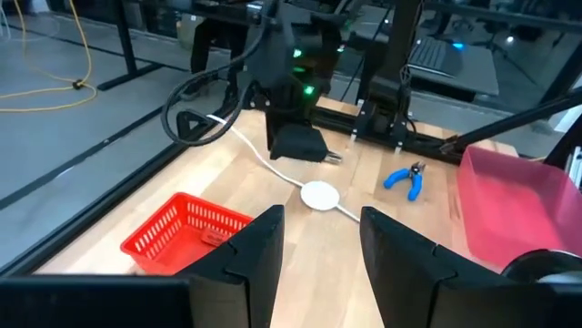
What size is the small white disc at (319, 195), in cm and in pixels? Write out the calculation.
Physical size: about 7.1 cm
Endpoints: (300, 195), (338, 195)
Size in pixels = 338 - 300 = 38 px
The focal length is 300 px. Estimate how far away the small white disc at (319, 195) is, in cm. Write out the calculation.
Distance = focal length * physical size / size in pixels = 300 * 7.1 / 38 = 56.1 cm
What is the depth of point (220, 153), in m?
0.62
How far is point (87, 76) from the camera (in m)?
2.91
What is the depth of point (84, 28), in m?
4.03
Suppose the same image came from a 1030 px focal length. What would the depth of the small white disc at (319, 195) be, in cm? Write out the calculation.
Distance = focal length * physical size / size in pixels = 1030 * 7.1 / 38 = 192.4 cm
